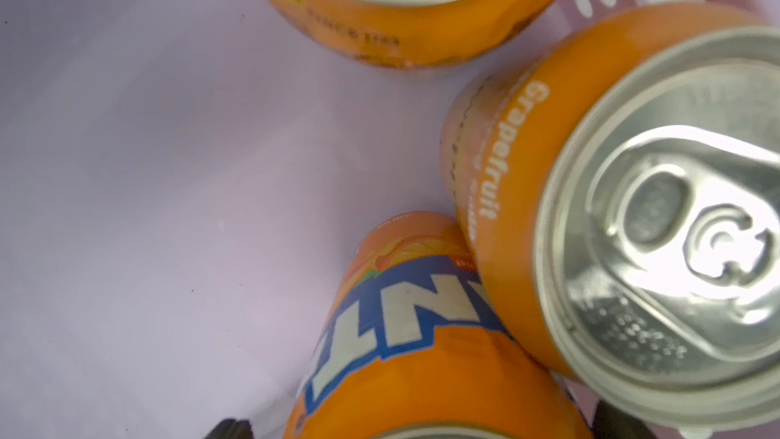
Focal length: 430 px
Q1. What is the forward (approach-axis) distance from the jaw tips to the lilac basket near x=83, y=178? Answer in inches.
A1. 3.5 in.

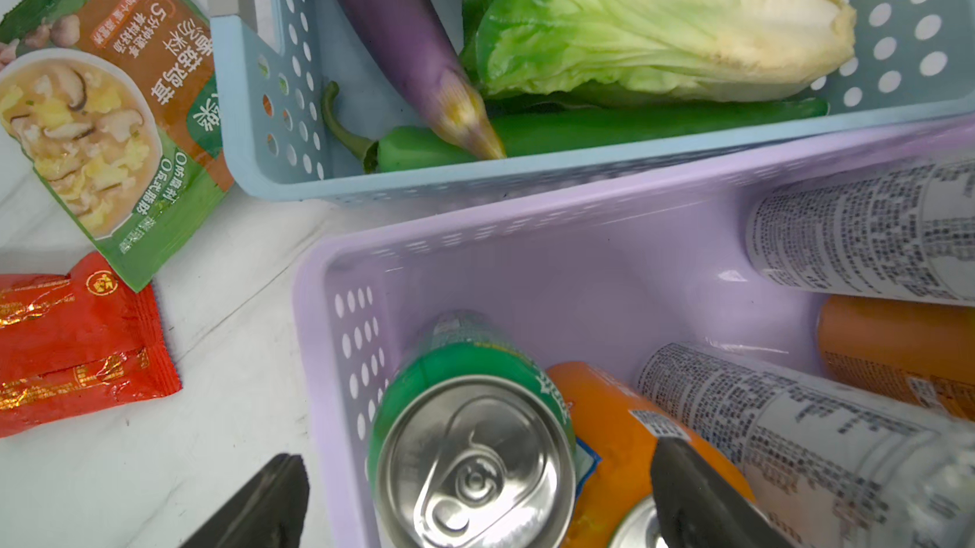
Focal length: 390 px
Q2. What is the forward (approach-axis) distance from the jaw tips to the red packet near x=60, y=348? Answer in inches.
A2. 3.4 in.

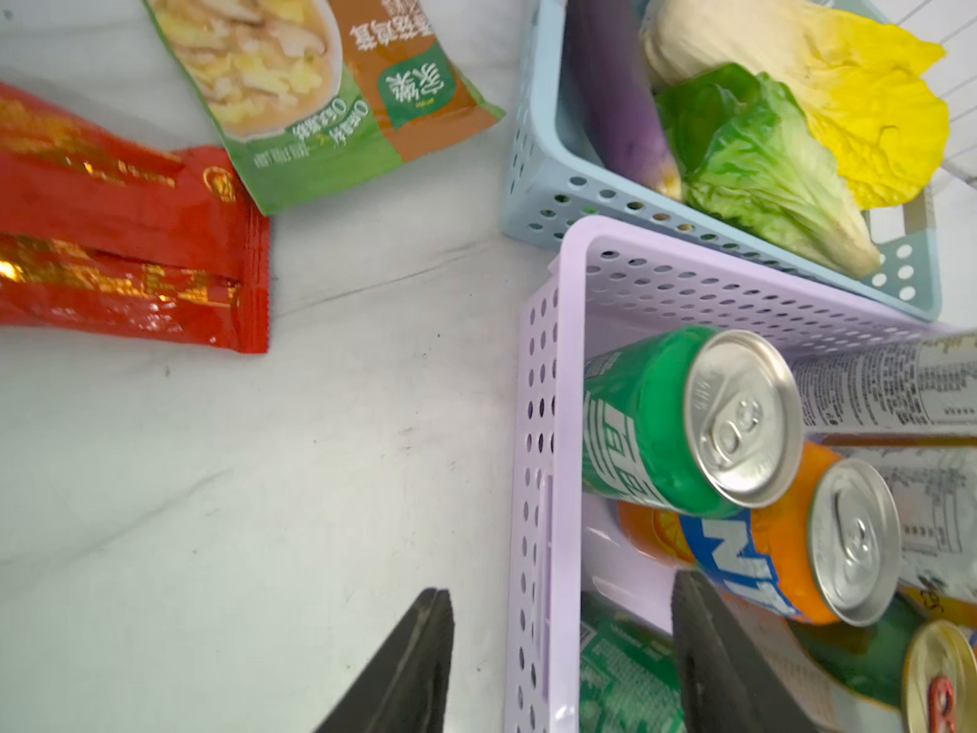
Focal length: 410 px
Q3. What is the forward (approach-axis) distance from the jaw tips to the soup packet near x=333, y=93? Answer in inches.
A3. 6.2 in.

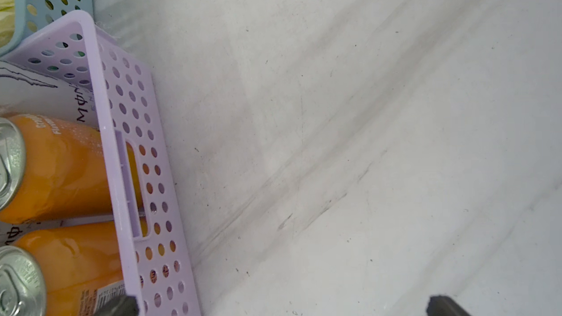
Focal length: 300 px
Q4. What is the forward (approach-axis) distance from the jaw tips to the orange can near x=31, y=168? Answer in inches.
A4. 3.3 in.

